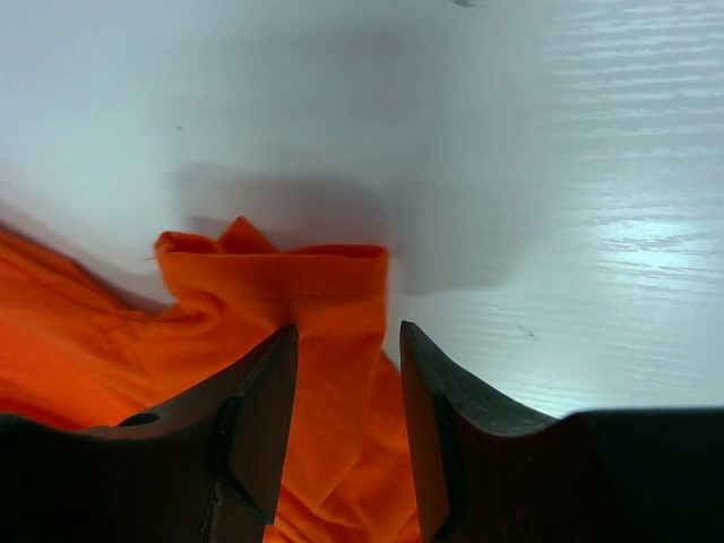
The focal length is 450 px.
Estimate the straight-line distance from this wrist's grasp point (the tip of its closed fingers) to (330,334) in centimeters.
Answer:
0.9

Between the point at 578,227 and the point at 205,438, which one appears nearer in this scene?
the point at 205,438

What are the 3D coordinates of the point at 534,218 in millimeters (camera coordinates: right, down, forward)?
(52, -17, 135)

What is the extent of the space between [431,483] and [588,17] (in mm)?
110

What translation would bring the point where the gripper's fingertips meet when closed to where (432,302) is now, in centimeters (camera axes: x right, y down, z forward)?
(3.0, -0.9, 1.2)

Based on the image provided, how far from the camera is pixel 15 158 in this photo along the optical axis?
0.170 meters

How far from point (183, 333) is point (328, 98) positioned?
0.095 meters

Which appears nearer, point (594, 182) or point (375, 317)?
point (594, 182)

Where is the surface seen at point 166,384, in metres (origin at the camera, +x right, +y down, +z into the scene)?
(-0.075, 0.042, 0.170)

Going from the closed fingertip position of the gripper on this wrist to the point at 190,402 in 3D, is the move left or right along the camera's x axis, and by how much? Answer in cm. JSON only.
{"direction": "left", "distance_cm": 2.8}

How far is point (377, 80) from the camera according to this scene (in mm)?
124

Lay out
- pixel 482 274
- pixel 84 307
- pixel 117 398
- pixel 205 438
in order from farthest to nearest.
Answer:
pixel 117 398 > pixel 84 307 > pixel 482 274 > pixel 205 438

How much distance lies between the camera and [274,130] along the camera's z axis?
0.140 metres

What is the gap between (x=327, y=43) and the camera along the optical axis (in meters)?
0.122

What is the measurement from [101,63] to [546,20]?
0.133 metres

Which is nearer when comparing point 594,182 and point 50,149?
point 594,182

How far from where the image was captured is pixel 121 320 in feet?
0.559

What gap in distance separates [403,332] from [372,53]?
8.1 centimetres

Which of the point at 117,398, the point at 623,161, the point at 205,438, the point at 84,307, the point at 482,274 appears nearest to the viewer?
the point at 205,438

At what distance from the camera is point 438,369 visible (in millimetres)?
102

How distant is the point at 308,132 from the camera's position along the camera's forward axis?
13.7 centimetres

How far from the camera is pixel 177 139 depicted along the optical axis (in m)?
0.149

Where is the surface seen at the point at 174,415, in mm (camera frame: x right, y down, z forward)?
(-33, 24, 76)

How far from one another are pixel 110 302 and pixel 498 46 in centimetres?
16.3

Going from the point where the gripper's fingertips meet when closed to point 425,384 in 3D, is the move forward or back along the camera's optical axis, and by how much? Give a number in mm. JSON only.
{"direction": "back", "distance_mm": 57}

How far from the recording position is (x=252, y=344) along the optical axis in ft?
0.524
